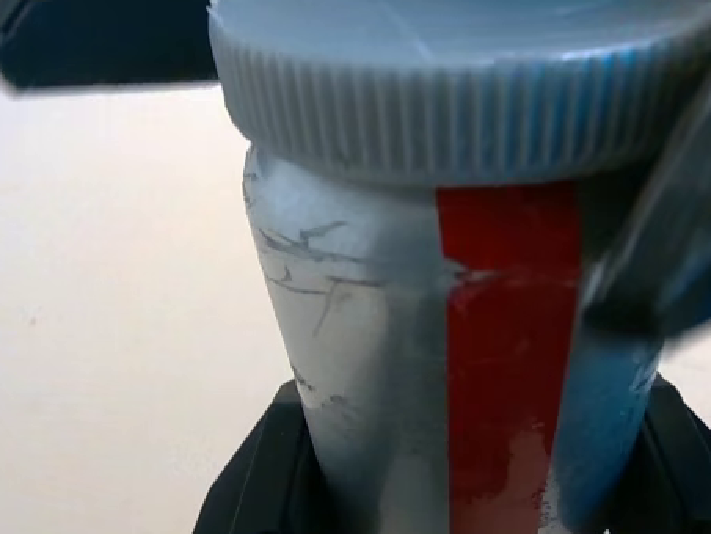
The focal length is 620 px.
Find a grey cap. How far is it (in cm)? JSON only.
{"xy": [393, 79], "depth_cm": 4.9}
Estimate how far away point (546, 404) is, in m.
0.070
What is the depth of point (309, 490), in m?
0.093
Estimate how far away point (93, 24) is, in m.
0.082
